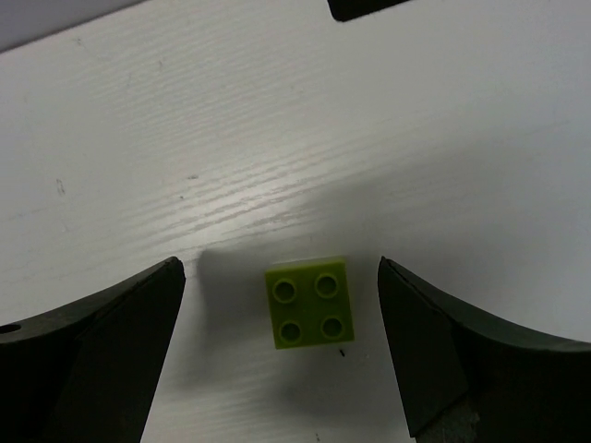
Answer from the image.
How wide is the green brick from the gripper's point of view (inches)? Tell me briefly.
Close to 1.2 inches.
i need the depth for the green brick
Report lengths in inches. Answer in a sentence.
It's roughly 5.5 inches from the lens.
